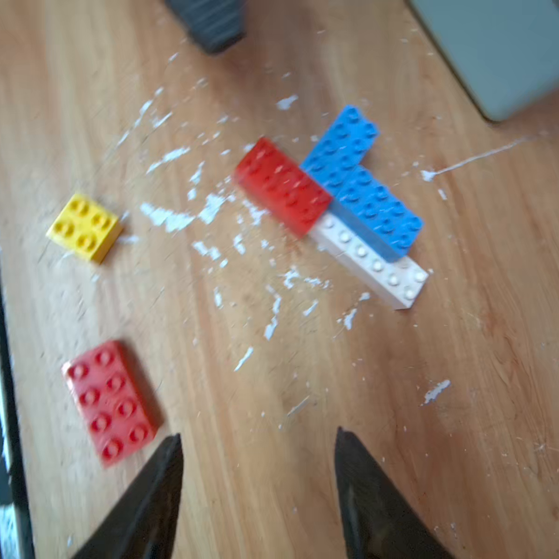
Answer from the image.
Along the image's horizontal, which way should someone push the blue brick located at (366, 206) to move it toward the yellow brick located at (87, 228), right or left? left
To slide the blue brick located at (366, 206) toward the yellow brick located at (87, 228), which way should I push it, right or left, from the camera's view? left
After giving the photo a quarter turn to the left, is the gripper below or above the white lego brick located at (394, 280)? below
